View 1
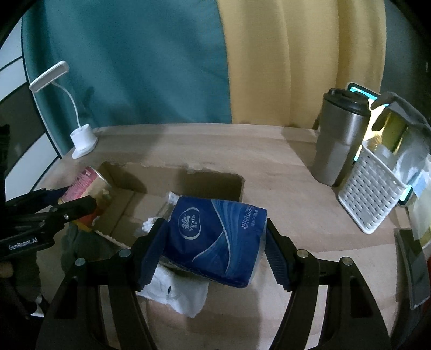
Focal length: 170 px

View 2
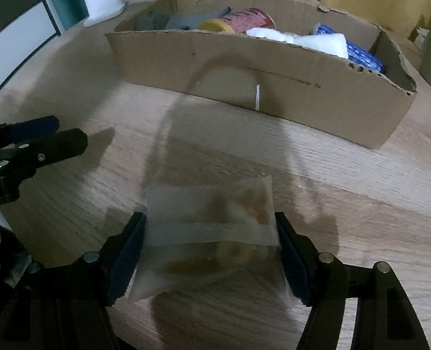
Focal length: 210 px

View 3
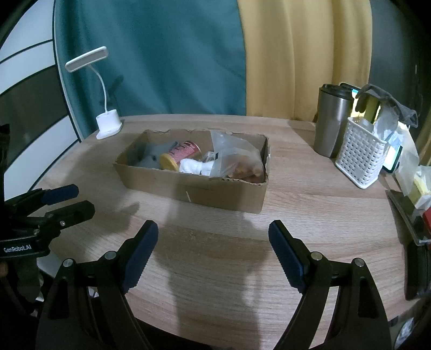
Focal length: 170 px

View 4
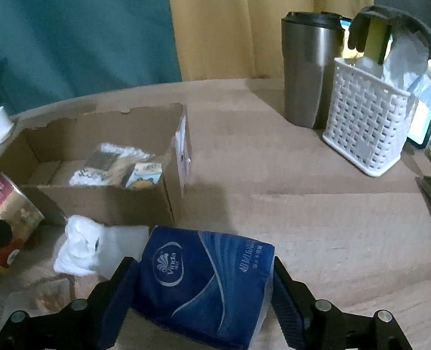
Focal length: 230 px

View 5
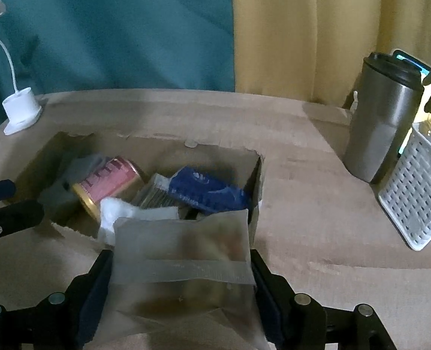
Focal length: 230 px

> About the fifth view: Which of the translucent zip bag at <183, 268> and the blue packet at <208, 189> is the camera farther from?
the blue packet
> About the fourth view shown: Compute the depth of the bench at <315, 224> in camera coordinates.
0.194 metres
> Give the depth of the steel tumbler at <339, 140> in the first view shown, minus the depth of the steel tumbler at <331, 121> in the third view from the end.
-0.081 metres
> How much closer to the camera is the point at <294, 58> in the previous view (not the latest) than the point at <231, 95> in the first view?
0.135 metres
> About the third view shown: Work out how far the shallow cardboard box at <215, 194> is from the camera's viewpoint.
0.229 metres
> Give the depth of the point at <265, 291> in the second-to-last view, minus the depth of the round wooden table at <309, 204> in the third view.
-0.149 metres
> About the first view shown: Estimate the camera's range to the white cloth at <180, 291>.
0.143 metres
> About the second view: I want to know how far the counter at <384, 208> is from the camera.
0.120 metres
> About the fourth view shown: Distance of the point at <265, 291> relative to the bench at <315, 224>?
0.125 metres
